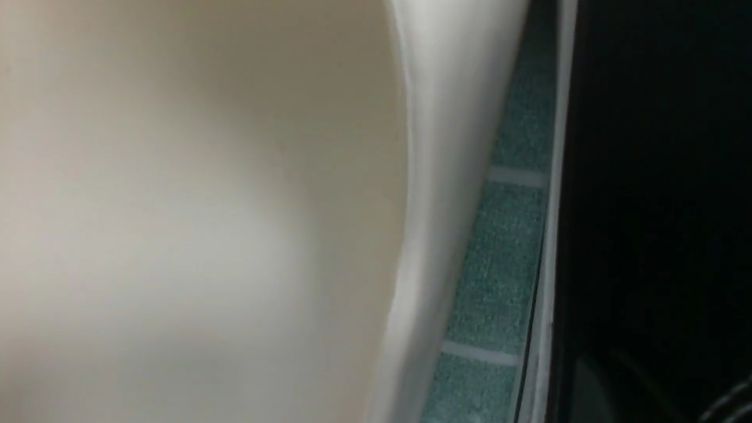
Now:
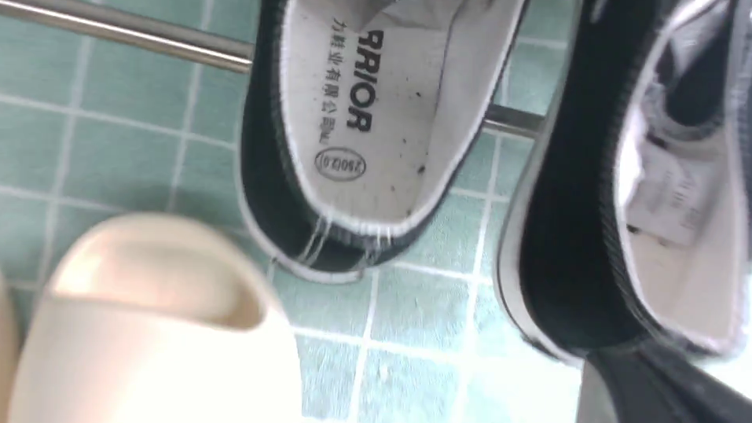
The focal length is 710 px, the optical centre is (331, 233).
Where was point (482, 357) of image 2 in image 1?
out of view
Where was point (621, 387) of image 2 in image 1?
on the gripper
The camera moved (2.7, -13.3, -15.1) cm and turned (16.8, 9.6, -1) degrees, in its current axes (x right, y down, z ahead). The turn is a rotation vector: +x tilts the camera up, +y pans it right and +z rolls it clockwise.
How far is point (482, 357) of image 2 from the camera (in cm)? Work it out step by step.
In image 1: out of view, so can't triangulate
Depth by eye: about 33.2 cm
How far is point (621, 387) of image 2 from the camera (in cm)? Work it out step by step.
In image 1: it moves with the camera, so can't triangulate
Depth by eye: about 10.6 cm
